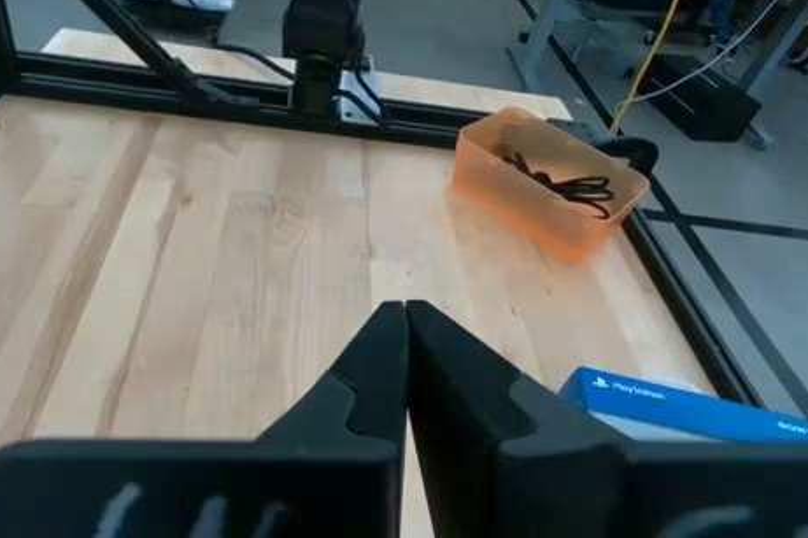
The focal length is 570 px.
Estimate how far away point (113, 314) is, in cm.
44.6
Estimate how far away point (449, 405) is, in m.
0.07
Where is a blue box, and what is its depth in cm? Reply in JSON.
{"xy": [652, 412], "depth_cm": 37.7}
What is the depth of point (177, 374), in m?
0.42
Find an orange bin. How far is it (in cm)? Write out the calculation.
Location: (559, 223)
Opposite edges: (465, 128), (616, 226)
Apparent size = √((616 - 465)² + (226 - 128)²) = 180 px
Real size ≈ 18.6 cm
Distance from the camera = focal length × real size / apparent size = 570 × 18.6 / 180 = 58.9 cm
